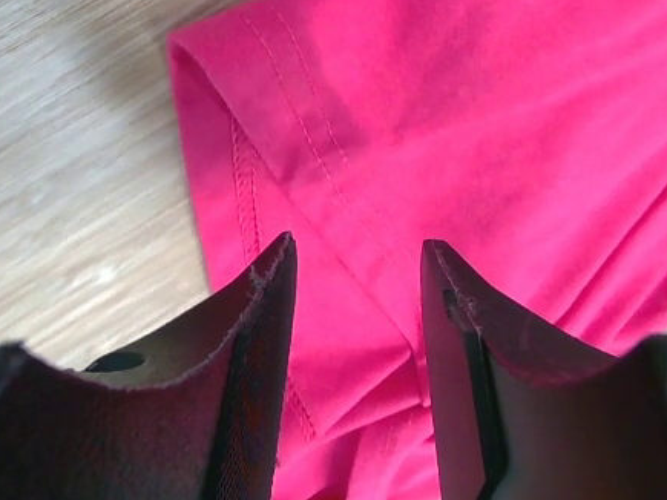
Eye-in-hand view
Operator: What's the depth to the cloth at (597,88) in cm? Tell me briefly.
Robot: Close to 17.3 cm.
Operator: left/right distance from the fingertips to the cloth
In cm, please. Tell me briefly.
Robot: My estimate is 6.8 cm right.
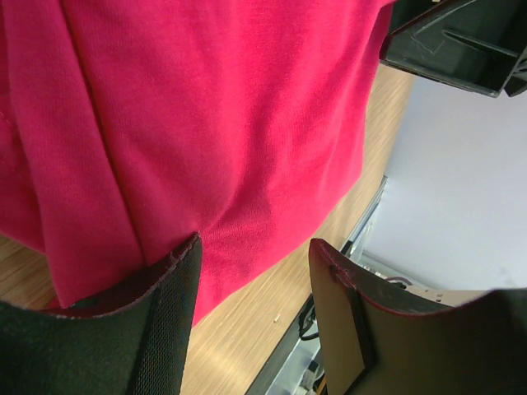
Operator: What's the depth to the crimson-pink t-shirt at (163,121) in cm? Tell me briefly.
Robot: Close to 10.8 cm.
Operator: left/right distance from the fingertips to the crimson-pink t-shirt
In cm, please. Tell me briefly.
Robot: My estimate is 3.0 cm left.
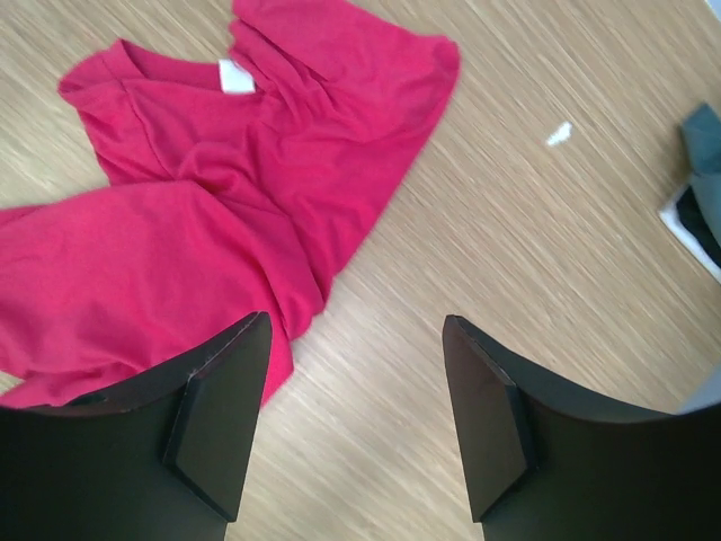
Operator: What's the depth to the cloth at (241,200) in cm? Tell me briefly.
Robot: Close to 35.4 cm.
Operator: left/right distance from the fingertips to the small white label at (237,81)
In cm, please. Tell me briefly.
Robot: My estimate is 10.0 cm left.
